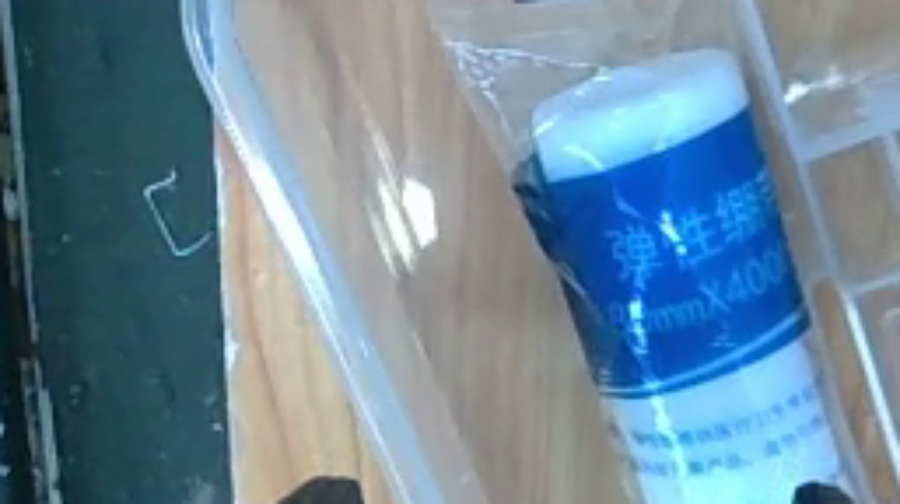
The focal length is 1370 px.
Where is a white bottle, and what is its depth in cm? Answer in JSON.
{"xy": [653, 215], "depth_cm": 18.4}
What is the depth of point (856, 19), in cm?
20.4
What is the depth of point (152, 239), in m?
0.226
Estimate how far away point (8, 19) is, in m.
0.218
